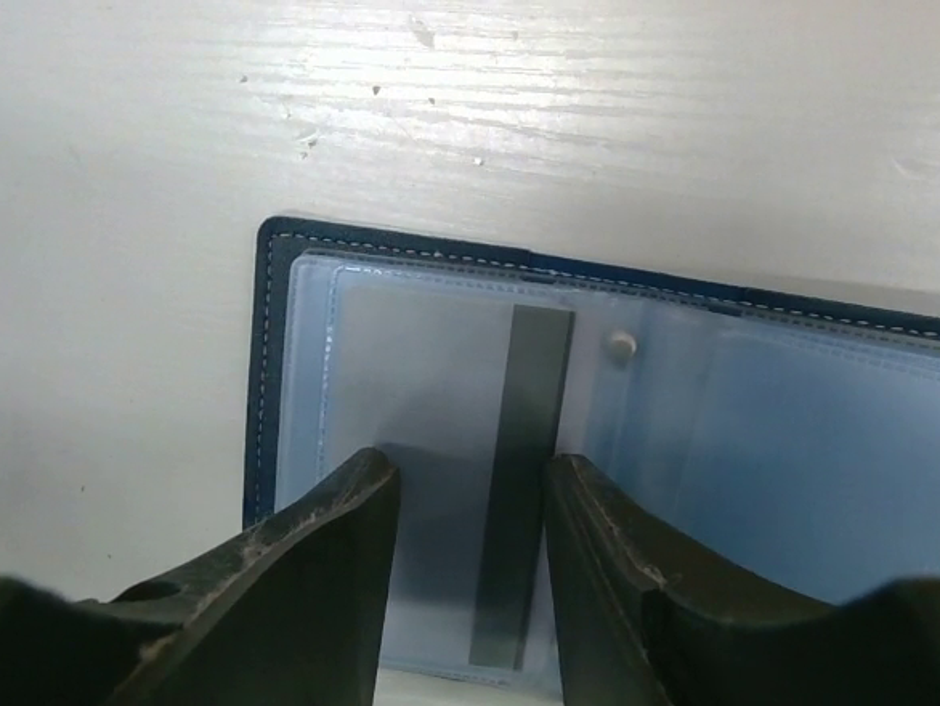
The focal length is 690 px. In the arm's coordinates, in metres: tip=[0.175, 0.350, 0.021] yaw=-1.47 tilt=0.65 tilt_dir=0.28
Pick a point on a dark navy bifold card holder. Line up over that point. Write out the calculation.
Dark navy bifold card holder: pixel (823, 429)
Where the gripper would land: (471, 460)
Error right in the image: about 0.074 m
Error up in the image: about 0.012 m
Image right, in the arm's axes = (cos(yaw), sin(yaw)) = (cos(-1.47), sin(-1.47)) = (0.101, -0.995)
Image up, in the arm's axes = (-sin(yaw), cos(yaw)) = (0.995, 0.101)
Move = error right * image right + error up * image up = 0.074 * (0.101, -0.995) + 0.012 * (0.995, 0.101) = (0.019, -0.072) m
Goal = tip + move = (0.175, 0.350) + (0.019, -0.072) = (0.194, 0.278) m
Length of the move = sqrt(0.019^2 + (-0.072)^2) = 0.074 m
Already lined up (within 0.02 m)? 0.074 >= 0.02, so no
